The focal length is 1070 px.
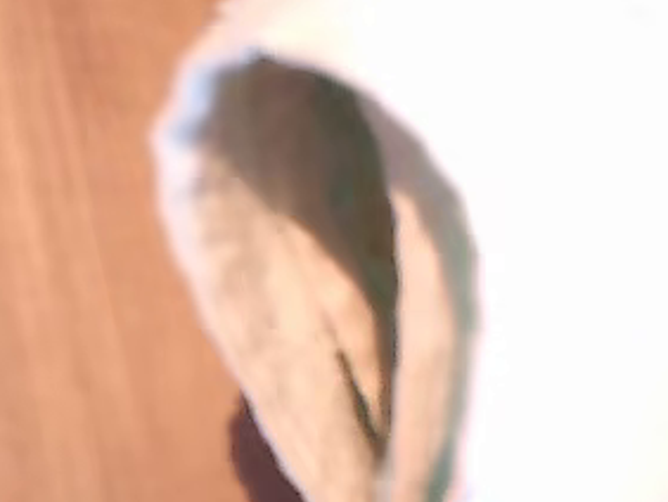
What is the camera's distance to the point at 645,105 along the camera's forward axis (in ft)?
0.63

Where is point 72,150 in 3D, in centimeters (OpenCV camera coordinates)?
(-4.2, -1.6, 17.6)

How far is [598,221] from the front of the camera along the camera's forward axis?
7.22 inches

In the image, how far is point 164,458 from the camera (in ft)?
0.56

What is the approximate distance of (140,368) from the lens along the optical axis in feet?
0.56

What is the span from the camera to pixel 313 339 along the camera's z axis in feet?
0.36

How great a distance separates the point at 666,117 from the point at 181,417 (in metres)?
0.10

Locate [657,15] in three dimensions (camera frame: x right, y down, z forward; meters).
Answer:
(0.060, -0.044, 0.198)

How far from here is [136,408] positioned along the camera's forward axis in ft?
0.56

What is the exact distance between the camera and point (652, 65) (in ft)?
0.64

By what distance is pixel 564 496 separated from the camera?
171 mm

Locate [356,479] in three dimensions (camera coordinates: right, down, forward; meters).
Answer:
(0.002, 0.023, 0.105)

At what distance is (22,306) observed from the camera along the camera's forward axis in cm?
16.9
